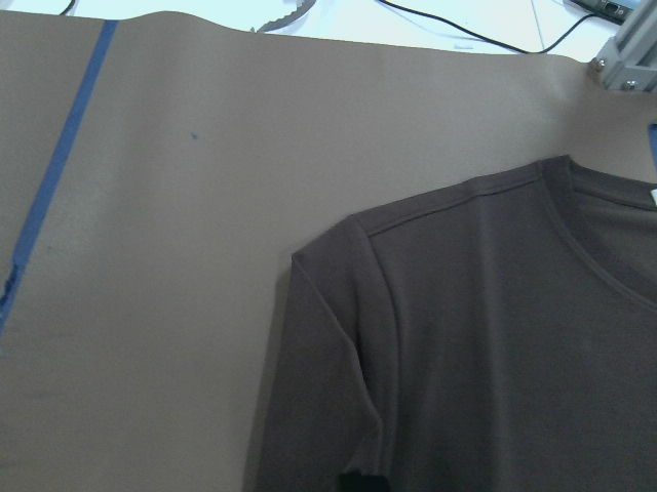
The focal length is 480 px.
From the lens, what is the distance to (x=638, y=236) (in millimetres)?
302

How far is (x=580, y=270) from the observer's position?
288 millimetres

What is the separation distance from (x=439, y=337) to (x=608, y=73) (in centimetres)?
24.5

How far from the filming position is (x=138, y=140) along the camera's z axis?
0.304 m

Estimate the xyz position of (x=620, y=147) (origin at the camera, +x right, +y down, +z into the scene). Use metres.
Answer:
(0.206, -0.072, 0.336)

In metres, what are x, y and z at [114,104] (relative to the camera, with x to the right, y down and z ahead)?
(-0.142, -0.096, 0.317)

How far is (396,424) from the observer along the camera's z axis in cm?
24.0

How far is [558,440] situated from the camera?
0.797 ft

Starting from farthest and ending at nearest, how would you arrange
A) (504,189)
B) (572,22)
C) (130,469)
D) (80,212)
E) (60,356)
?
(572,22), (504,189), (80,212), (60,356), (130,469)

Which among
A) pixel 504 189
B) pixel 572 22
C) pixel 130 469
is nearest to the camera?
pixel 130 469

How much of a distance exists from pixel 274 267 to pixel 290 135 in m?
0.096

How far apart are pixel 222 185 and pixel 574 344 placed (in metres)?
0.225

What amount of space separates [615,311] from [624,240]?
51 mm

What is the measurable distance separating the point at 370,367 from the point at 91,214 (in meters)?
0.182

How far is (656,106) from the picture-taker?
14.01 inches

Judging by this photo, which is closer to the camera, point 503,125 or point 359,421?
point 359,421

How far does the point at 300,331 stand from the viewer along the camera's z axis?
0.257 meters

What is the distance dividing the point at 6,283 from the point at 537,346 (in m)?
0.291

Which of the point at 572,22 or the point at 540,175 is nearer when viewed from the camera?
the point at 540,175

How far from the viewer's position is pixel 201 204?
28.8 centimetres

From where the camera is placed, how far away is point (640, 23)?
12.72 inches

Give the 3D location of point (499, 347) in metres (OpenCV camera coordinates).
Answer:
(0.094, 0.055, 0.262)
